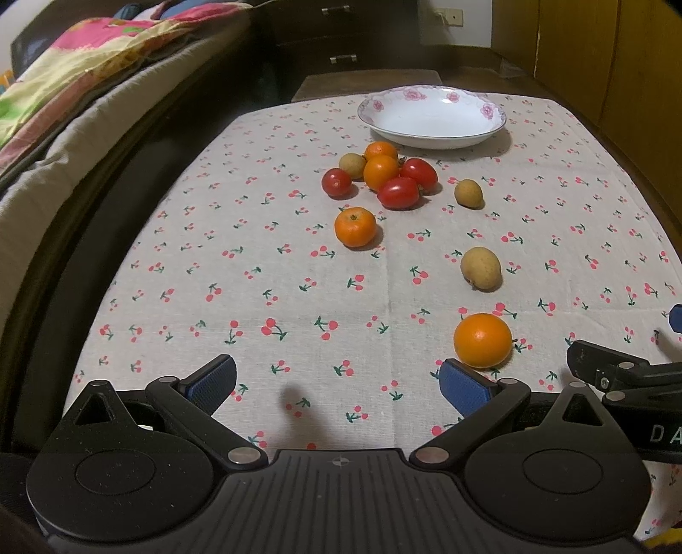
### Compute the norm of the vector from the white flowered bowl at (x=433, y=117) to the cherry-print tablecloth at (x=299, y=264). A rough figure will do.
12 inches

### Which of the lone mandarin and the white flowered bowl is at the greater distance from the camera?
the white flowered bowl

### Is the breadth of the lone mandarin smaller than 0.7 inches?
nope

